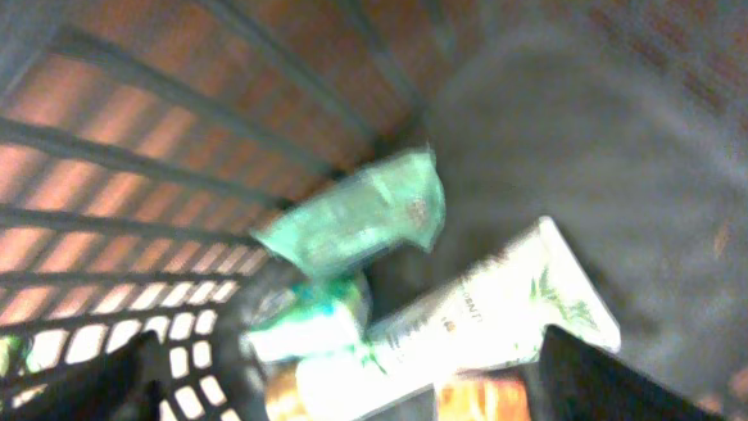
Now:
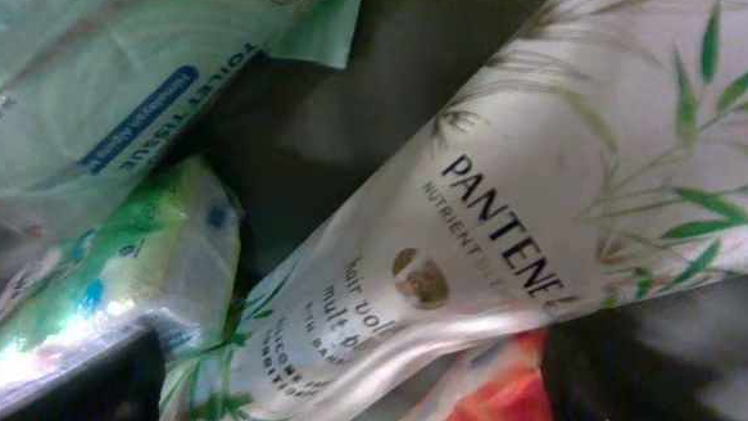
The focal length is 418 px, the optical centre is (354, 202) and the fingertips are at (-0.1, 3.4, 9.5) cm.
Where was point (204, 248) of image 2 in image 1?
[365, 305]
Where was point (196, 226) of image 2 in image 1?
[364, 296]
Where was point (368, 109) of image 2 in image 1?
[434, 269]
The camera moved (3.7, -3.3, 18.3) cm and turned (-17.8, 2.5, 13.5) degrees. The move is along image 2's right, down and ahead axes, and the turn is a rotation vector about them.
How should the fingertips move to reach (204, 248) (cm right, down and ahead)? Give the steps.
In image 1: (365, 305)
Lens distortion: small
With the camera's turn undone = (365, 305) rotated by (17.8, -2.5, -13.5) degrees = (355, 171)
Parallax in x = 355 − 204 = 151 px
Pixels from centre = 355 − 354 = 1 px
Depth = (focal length × move right − pixels from centre × move ahead) ÷ parallax = (418 × 3.7 − 1 × 18.3) ÷ 151 = (1546.6 − 18.3) ÷ 151 = 1528.3 ÷ 151 = 10.1 cm
Right of the camera = (x − centre x) × depth ÷ focal length = (204 − 354) × 10.1 ÷ 418 = -3.6 cm
Down from the camera = (y − centre y) × depth ÷ focal length = (248 − 202) × 10.1 ÷ 418 = 1.1 cm
Offset = (right, down, depth) − fingertips = (-3.6, 1.1, 10.1) − (-0.1, 3.4, 9.5) = (-3.5, -2.3, 0.6) cm
Is that point where the fingertips would close? maybe
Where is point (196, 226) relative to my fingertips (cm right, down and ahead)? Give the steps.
In image 1: (364, 296)
Lens distortion: small
With the camera's turn undone = (364, 296) rotated by (17.8, -2.5, -13.5) degrees = (352, 163)
Parallax in x = 352 − 196 = 156 px
Pixels from centre = 352 − 354 = -2 px
Depth = (focal length × move right − pixels from centre × move ahead) ÷ parallax = (418 × 3.7 − (-2) × 18.3) ÷ 156 = (1546.6 − (-36.6)) ÷ 156 = 1583.2 ÷ 156 = 10.1 cm
Right of the camera = (x − centre x) × depth ÷ focal length = (196 − 354) × 10.1 ÷ 418 = -3.8 cm
Down from the camera = (y − centre y) × depth ÷ focal length = (226 − 202) × 10.1 ÷ 418 = 0.6 cm
Offset = (right, down, depth) − fingertips = (-3.8, 0.6, 10.1) − (-0.1, 3.4, 9.5) = (-3.7, -2.8, 0.6) cm
Is that point where the fingertips would close? no
